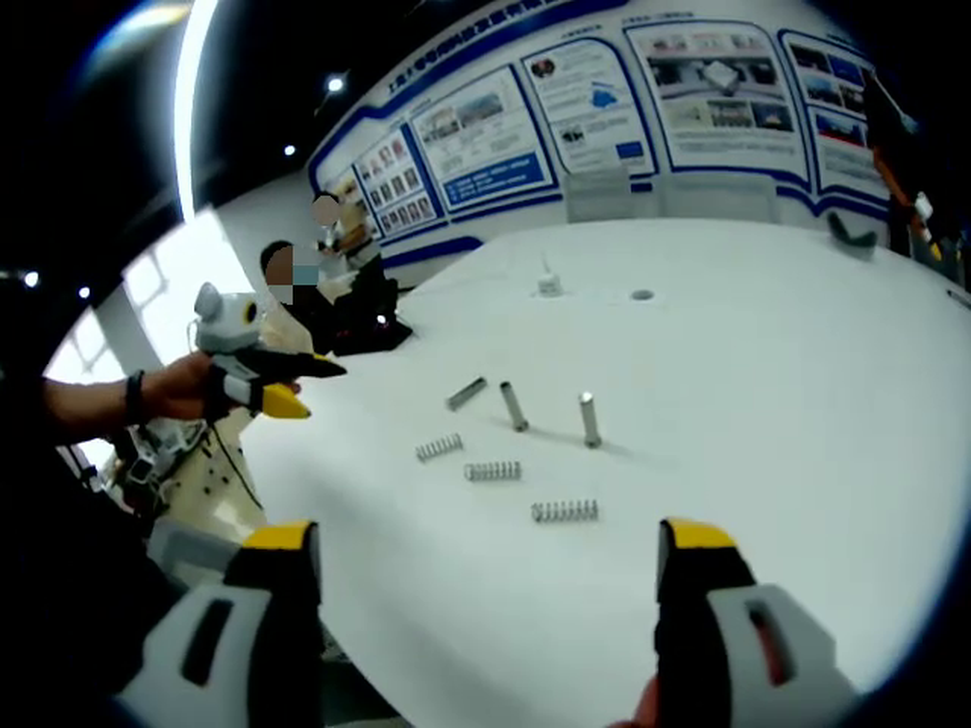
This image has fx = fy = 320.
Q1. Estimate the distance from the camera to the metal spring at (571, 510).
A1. 8.9 inches

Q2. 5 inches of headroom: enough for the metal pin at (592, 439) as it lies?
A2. yes

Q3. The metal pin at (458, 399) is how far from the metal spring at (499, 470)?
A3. 5.1 inches

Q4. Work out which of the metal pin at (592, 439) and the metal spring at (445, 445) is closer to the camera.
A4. the metal pin

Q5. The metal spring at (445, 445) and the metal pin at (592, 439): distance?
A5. 6.3 inches

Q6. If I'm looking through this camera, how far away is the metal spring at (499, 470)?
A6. 11.2 inches

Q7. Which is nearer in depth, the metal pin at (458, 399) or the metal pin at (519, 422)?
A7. the metal pin at (519, 422)

